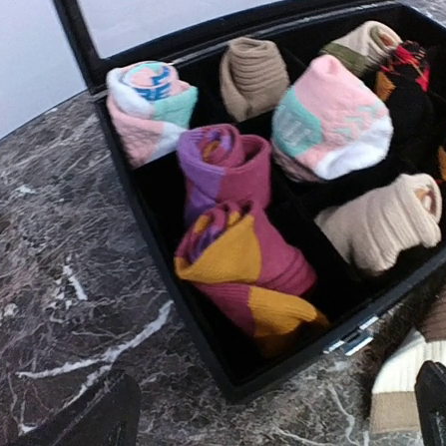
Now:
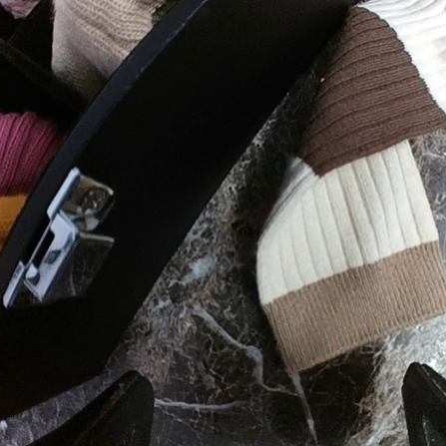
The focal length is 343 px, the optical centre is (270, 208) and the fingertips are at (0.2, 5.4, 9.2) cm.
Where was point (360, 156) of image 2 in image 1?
[444, 339]
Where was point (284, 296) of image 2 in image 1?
[382, 393]
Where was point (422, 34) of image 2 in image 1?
out of view
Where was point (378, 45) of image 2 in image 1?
out of view
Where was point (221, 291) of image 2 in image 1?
[346, 381]
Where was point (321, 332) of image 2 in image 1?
[392, 416]
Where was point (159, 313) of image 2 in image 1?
[306, 382]
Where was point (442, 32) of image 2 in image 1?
out of view
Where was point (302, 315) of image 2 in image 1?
[386, 405]
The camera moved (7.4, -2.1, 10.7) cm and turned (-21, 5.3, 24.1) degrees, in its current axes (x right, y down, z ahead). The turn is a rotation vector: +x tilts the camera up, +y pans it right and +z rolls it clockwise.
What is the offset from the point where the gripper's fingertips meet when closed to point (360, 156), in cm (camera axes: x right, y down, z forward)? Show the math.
In image 1: (444, 339)
Lens distortion: too large to triangulate
Depth ≈ 9.8 cm
Right of the camera = (x - centre x) × depth / focal length = (360 - 270) × 9.8 / 343 = 2.6 cm
Down from the camera = (y - centre y) × depth / focal length = (156 - 208) × 9.8 / 343 = -1.5 cm
From the fingertips = (right, down, depth) - fingertips = (2.6, -1.5, 9.8) - (0.2, 5.4, 9.2) = (2.4, -6.9, 0.6) cm
Is that point where the fingertips would close? no
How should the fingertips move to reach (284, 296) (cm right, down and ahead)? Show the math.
In image 1: (382, 393)
Lens distortion: too large to triangulate
Depth ≈ 11.1 cm
Right of the camera = (x - centre x) × depth / focal length = (284 - 270) × 11.1 / 343 = 0.5 cm
Down from the camera = (y - centre y) × depth / focal length = (296 - 208) × 11.1 / 343 = 2.8 cm
From the fingertips = (right, down, depth) - fingertips = (0.5, 2.8, 11.1) - (0.2, 5.4, 9.2) = (0.3, -2.6, 1.9) cm
Is that point where the fingertips would close? no
